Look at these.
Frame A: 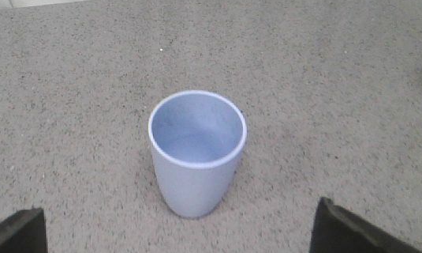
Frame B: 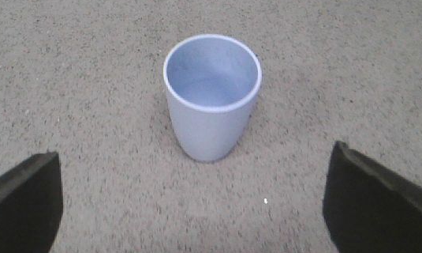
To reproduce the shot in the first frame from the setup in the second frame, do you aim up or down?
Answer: Up
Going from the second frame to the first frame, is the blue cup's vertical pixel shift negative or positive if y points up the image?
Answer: Negative
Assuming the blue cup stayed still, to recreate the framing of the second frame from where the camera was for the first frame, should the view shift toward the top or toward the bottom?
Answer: Toward the bottom
